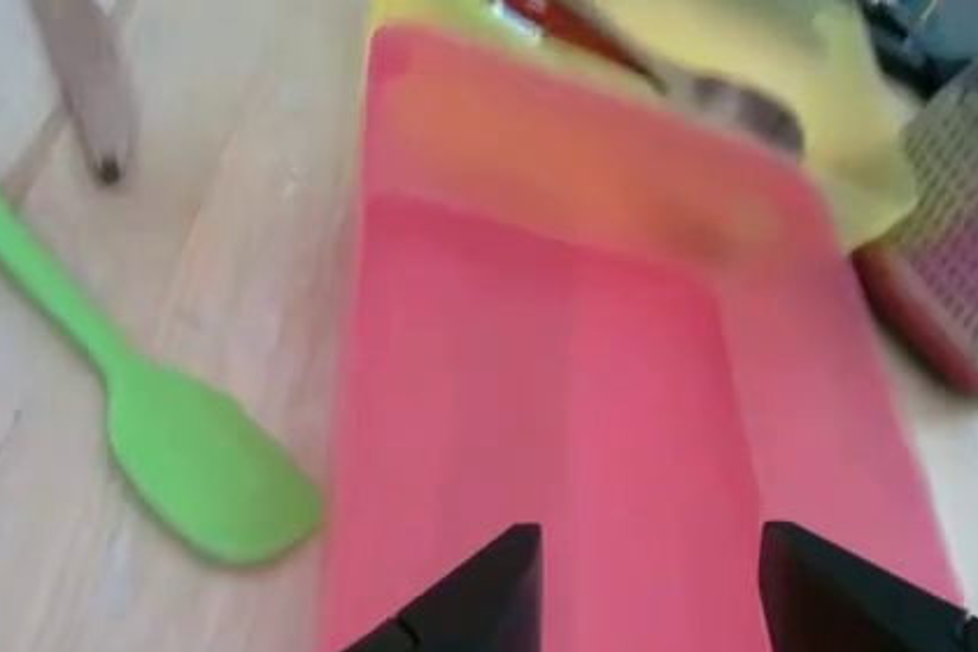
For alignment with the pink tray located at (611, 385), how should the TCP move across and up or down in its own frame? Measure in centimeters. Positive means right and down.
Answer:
0.2, 3.8
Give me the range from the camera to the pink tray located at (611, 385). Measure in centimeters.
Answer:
30.4
